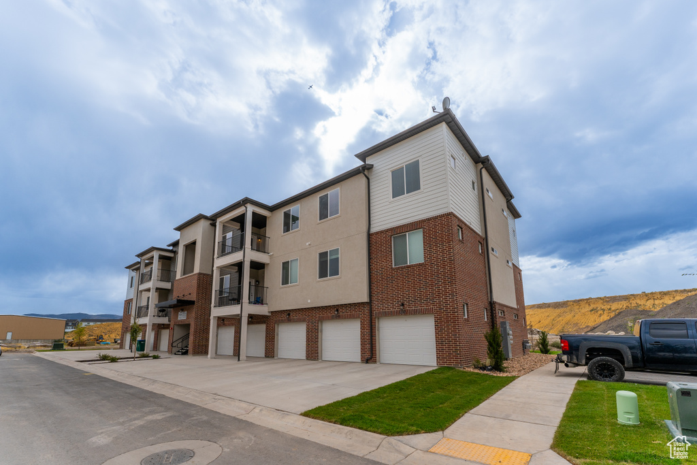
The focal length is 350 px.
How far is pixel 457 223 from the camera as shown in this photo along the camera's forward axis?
47.5ft

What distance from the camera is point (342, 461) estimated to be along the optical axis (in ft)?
16.5

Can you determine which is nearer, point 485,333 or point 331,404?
point 331,404

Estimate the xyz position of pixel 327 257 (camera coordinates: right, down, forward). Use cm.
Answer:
(-110, 126, 1827)

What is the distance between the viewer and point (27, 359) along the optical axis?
25.0 m

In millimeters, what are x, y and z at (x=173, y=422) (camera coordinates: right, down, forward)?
(-3466, 3770, 7043)

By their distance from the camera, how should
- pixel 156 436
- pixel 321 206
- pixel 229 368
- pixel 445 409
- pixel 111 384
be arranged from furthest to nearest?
pixel 321 206 > pixel 229 368 > pixel 111 384 > pixel 445 409 > pixel 156 436

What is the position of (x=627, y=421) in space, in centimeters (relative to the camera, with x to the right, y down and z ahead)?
(467, 315, 593)

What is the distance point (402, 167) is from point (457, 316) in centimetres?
694

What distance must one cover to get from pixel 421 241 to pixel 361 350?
5624mm

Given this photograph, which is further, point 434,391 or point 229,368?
point 229,368

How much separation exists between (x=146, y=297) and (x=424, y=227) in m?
32.6

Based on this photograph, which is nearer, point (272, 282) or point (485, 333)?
point (485, 333)

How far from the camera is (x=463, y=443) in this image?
566 cm

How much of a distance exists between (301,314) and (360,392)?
34.2 ft

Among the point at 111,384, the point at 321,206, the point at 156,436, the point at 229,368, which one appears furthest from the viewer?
the point at 321,206

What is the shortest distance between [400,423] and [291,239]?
1513 centimetres

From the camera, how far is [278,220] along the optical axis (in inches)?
866

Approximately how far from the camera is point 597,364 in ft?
34.4

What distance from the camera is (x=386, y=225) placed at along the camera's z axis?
52.9ft

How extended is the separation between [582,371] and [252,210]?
59.0ft

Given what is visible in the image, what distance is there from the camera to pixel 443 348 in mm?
13172

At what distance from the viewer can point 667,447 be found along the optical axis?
4824 mm
